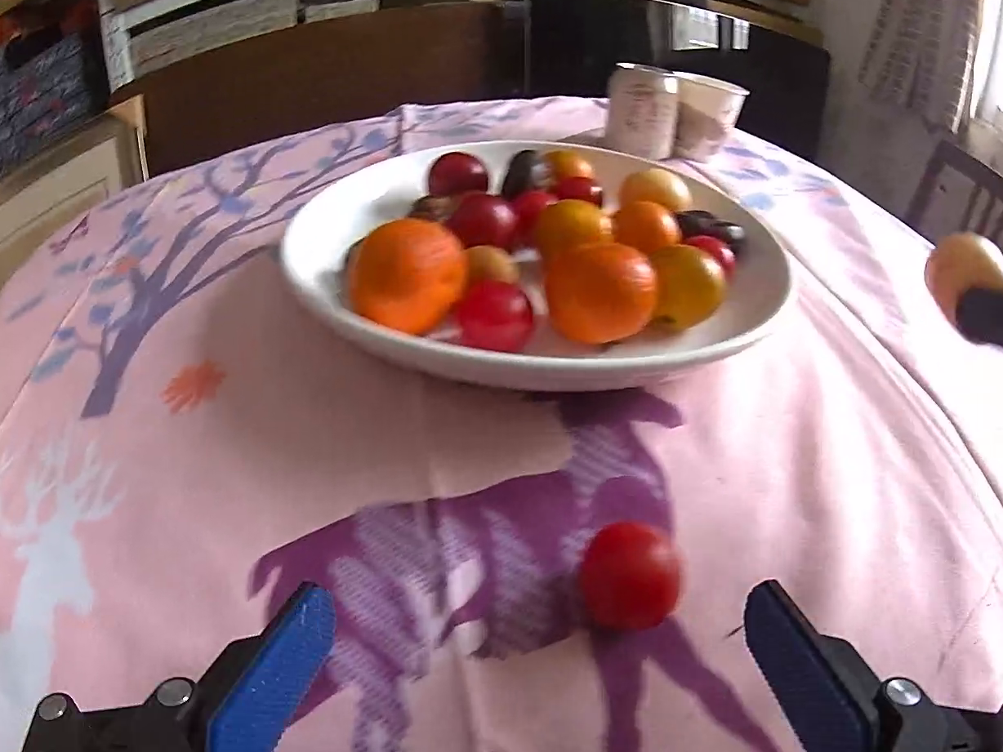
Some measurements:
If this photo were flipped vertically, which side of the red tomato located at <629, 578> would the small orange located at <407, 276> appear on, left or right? left
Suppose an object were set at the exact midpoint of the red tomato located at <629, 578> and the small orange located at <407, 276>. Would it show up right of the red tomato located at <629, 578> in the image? no
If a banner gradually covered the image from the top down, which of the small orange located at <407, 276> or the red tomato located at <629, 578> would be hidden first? the small orange
